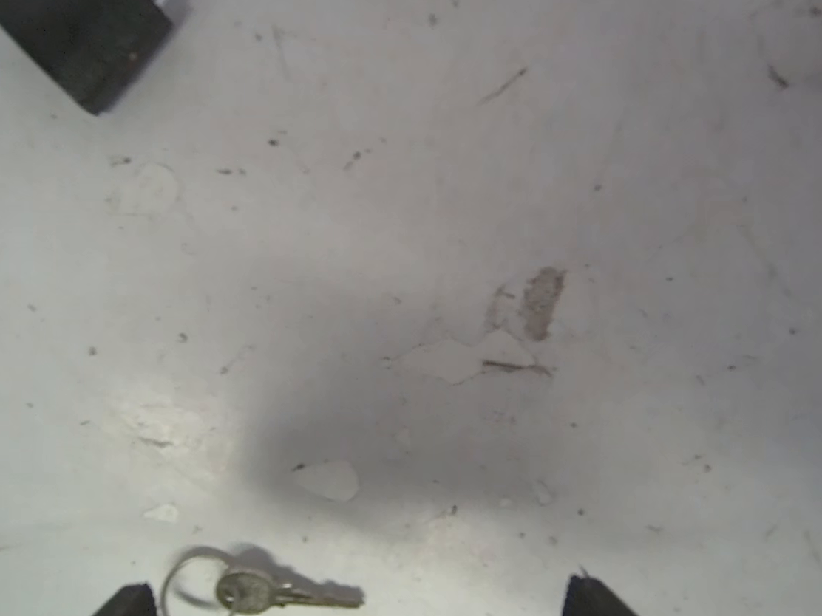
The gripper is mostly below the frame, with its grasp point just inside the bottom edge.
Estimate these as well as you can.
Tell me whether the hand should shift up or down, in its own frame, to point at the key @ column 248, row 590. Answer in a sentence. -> In the gripper frame, the vertical direction toward the key @ column 248, row 590 is down.
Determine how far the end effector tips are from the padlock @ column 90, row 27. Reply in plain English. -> Distance from the fingertips to the padlock @ column 90, row 27: 5.0 inches.
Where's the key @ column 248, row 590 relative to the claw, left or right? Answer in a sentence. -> Relative to the end effector, the key @ column 248, row 590 falls on the left.
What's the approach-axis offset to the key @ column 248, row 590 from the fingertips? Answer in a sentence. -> For the fingertips to be even with the key @ column 248, row 590, the arm must advance 1.2 inches.
